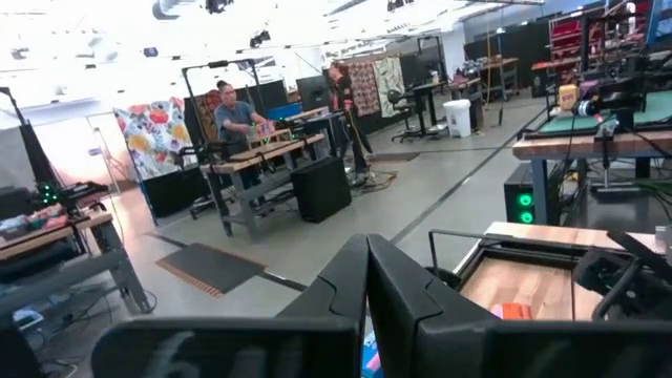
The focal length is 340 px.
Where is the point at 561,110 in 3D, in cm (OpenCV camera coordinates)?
(127.1, -46.1, 191.7)

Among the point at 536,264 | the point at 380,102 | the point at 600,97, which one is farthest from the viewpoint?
the point at 380,102

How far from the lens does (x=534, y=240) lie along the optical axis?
30.20 inches

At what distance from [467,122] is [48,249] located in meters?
5.291

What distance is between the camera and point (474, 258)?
29.97 inches

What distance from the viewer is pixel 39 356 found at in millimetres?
2371

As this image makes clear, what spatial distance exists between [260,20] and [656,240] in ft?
19.171

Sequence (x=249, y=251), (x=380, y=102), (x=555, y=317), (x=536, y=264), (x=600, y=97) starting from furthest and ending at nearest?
(x=380, y=102) → (x=249, y=251) → (x=600, y=97) → (x=536, y=264) → (x=555, y=317)

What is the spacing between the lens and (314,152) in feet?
13.668

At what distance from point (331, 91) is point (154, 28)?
2.715 metres

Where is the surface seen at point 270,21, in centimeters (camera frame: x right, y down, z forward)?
(-109.5, -275.4, 546.7)

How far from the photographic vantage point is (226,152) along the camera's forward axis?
3711 mm

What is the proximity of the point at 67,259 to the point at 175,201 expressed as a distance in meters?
2.412

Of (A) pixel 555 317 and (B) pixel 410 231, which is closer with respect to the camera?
(A) pixel 555 317

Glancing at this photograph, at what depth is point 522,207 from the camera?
2.114m

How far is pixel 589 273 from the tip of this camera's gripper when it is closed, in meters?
0.288

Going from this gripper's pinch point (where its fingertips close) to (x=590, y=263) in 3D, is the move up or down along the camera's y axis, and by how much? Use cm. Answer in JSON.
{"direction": "down", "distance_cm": 4.3}

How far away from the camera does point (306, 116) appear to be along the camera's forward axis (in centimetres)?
426.7

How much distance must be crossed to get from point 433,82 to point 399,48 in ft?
3.015

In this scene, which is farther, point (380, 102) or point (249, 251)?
point (380, 102)

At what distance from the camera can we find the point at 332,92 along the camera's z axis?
4.523 metres

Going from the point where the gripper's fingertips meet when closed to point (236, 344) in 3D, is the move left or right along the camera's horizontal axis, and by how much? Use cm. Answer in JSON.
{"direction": "left", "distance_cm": 2.1}

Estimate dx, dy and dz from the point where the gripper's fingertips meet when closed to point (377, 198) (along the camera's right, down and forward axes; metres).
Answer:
(0.452, 0.066, 3.891)

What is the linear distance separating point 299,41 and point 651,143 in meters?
5.332

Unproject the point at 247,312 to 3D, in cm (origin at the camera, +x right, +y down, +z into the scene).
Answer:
(-64.3, 85.4, 239.7)

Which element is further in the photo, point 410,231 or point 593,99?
point 410,231

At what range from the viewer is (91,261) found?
256.4 cm
